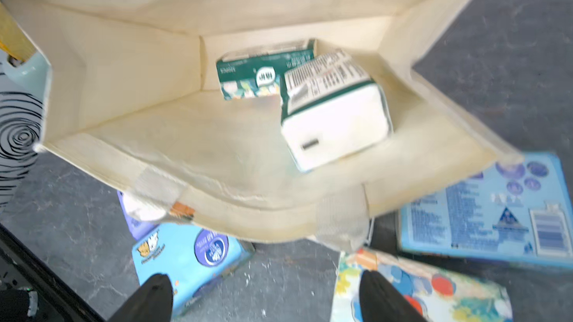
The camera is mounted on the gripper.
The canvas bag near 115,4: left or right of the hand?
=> Left.
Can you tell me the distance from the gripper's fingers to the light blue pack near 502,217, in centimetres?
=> 25.9 centimetres.
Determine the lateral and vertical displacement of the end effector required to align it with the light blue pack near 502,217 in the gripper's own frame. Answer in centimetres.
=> 21.5 centimetres to the right, 8.0 centimetres down.
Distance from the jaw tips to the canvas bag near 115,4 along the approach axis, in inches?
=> 8.9 inches.
